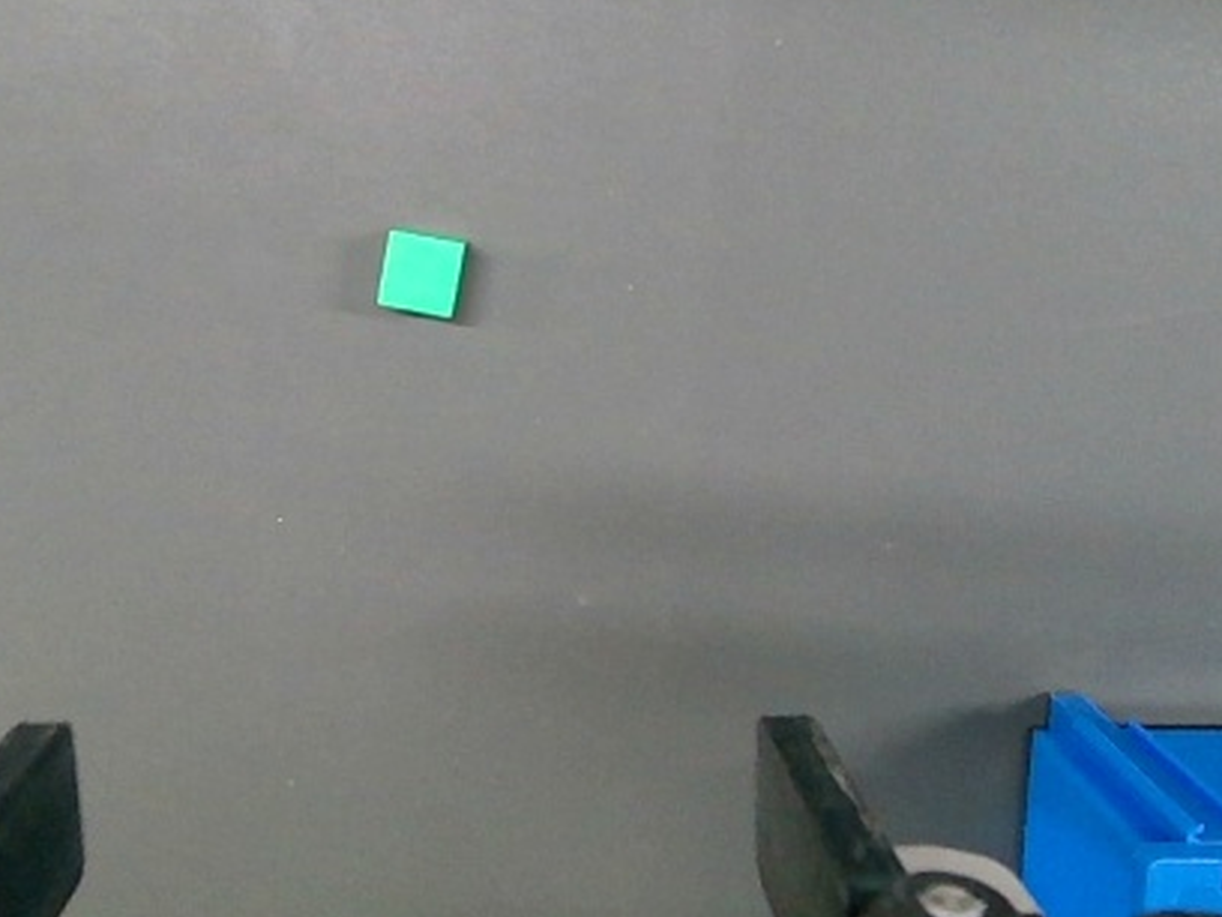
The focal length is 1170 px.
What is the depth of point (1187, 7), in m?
0.549
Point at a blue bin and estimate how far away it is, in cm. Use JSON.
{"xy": [1205, 825], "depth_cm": 46.5}
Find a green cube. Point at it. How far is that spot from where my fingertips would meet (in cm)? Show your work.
Where the fingertips would meet: at (421, 796), depth ≈ 16.4 cm
Green cube: at (423, 274), depth ≈ 54.8 cm
Forward = object depth - fingertip depth = 54.8 - 16.4 = 38.4 cm
Right of the fingertips ≈ -2.3 cm
Down from the fingertips ≈ -10.1 cm
Straight-line distance = √(forward² + right² + down²) = √(38.4² + (-2.3)² + (-10.1)²) = 39.8 cm
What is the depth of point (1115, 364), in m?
0.572
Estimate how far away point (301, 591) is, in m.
0.595
